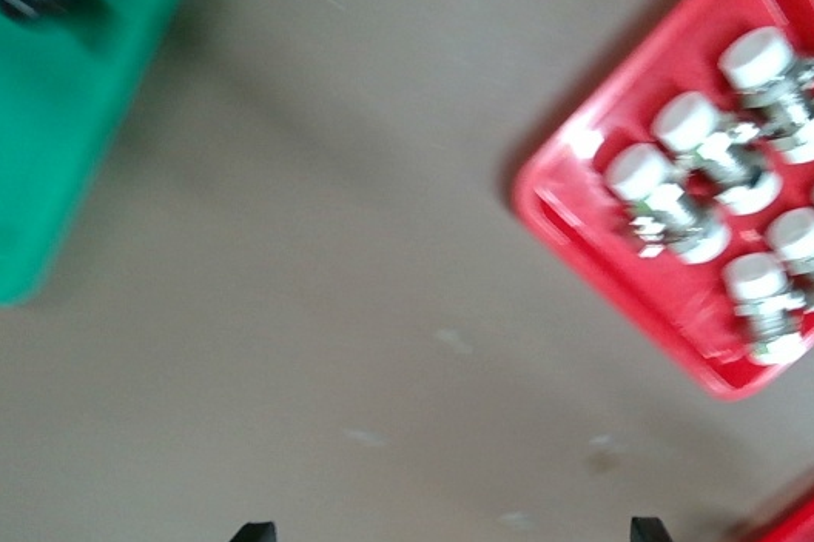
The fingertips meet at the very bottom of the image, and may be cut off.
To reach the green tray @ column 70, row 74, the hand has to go left.
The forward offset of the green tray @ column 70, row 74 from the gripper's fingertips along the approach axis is 0.213 meters.
